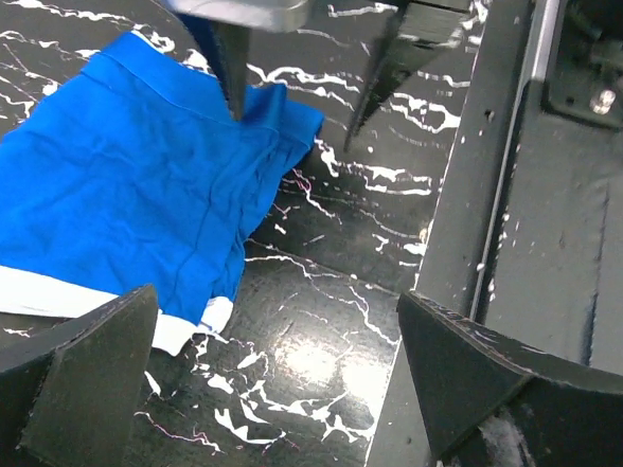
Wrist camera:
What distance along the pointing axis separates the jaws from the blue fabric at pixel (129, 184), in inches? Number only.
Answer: 4.6
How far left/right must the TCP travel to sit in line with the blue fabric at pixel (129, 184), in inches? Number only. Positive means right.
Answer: -3.8
